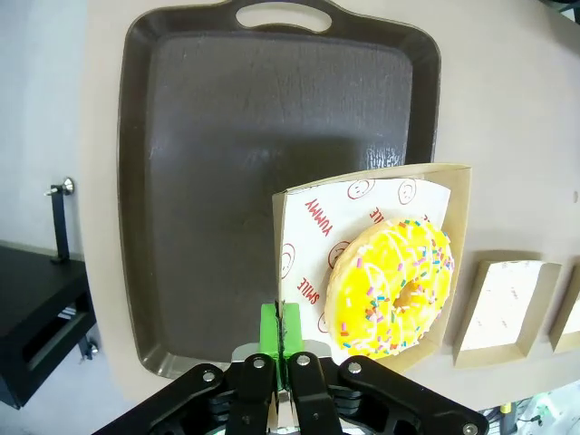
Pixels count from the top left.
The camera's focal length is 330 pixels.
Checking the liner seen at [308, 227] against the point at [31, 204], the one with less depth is the liner seen at [308, 227].
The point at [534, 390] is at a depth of 40cm.
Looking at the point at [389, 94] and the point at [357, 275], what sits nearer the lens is the point at [357, 275].
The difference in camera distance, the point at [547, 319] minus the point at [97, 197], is 5cm.
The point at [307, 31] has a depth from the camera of 26cm.
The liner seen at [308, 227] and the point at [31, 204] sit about 154cm from each other.
